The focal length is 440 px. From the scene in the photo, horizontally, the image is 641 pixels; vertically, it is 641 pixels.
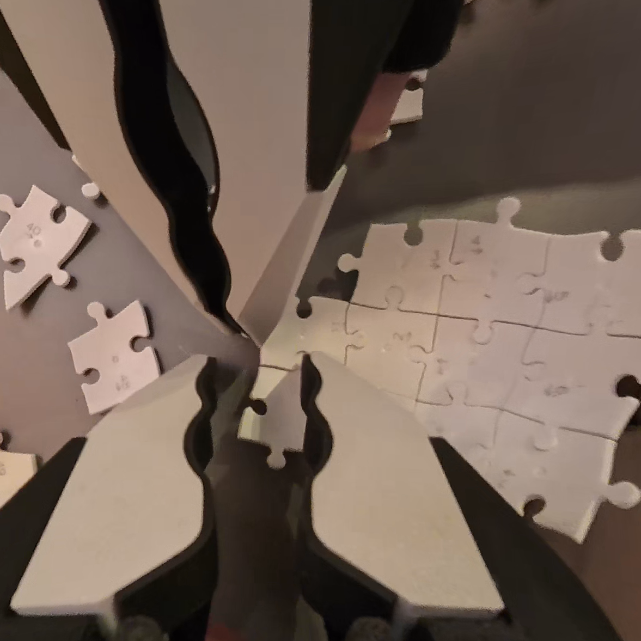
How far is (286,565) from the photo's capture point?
135mm

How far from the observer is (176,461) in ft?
0.261

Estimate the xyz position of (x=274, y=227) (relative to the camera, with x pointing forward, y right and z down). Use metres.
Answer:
(0.093, -0.011, -0.018)

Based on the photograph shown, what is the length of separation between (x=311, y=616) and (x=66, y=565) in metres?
0.104

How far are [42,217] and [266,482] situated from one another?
0.117 m

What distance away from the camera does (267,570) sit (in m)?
0.133

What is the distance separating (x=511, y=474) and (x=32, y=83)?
14.3 cm

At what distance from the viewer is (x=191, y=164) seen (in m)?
0.106

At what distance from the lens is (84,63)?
0.084 metres

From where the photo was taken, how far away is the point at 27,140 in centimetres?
15.1

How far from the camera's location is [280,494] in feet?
0.457

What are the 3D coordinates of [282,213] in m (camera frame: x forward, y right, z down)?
(0.090, -0.008, -0.020)

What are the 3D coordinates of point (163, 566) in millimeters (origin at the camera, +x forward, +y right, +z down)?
(59, -24, 37)

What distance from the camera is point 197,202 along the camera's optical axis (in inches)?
4.25

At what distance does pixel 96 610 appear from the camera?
5.2cm
